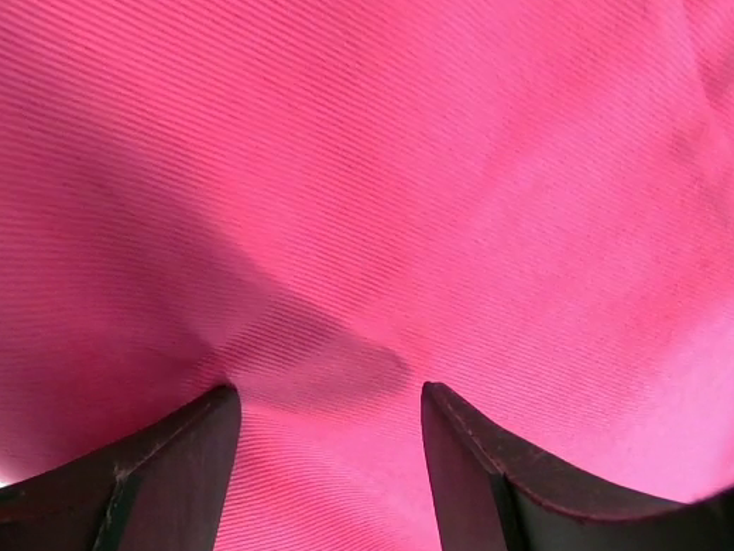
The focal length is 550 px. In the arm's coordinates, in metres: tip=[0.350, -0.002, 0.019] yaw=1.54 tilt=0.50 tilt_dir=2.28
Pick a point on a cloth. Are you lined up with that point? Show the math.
Cloth: at (325, 199)
Where the gripper would land: (318, 387)
Error right in the image ≈ 0.007 m
Error up in the image ≈ 0.049 m
Image right, in the arm's axes = (cos(yaw), sin(yaw)) = (cos(1.54), sin(1.54)) = (0.031, 1.000)
Image up, in the arm's axes = (-sin(yaw), cos(yaw)) = (-1.000, 0.031)
Move = error right * image right + error up * image up = 0.007 * (0.031, 1.000) + 0.049 * (-1.000, 0.031) = (-0.049, 0.009) m
Goal = tip + move = (0.350, -0.002) + (-0.049, 0.009) = (0.301, 0.007) m
Length of the move = sqrt((-0.049)^2 + 0.009^2) = 0.050 m
Lined up (within 0.02 m)? 0.050 >= 0.02, so no
